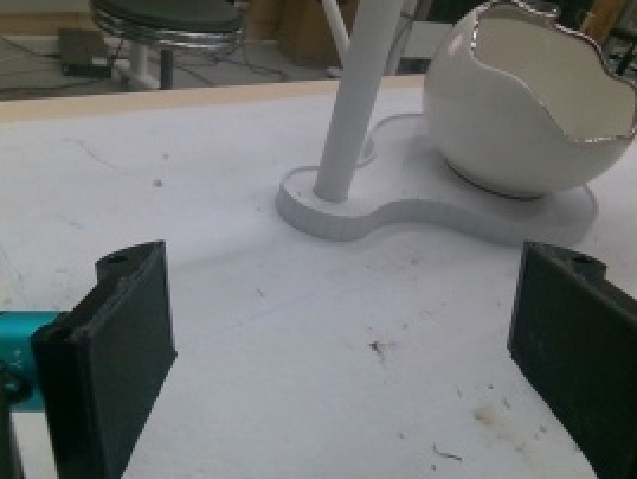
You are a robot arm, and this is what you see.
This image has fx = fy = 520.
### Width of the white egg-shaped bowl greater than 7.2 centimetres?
Yes

